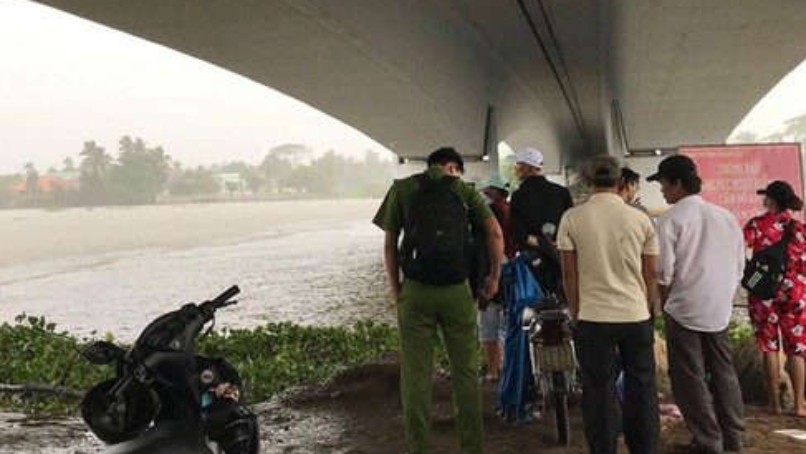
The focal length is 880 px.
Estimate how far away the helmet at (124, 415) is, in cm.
300.8
